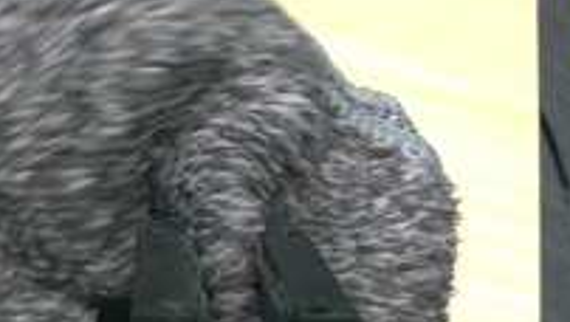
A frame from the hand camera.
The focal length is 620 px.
Which sits closer to the camera, point (63, 105) or point (325, 297), in this frame?
Answer: Point (325, 297) is closest.
what depth is point (548, 60) at
Answer: Maybe 1.350 m.
Of point (399, 97) and point (213, 297), which sits deeper in the scene?
Answer: The more distant is point (399, 97).
Please estimate how far point (548, 60) lies from point (165, 134).
Answer: About 1.355 m, straight-line.
Tell me the distance from the viewpoint to point (218, 168).
Answer: About 0.109 m from the camera.
Give me the depth of point (165, 134).
Answer: It's about 0.114 m away.
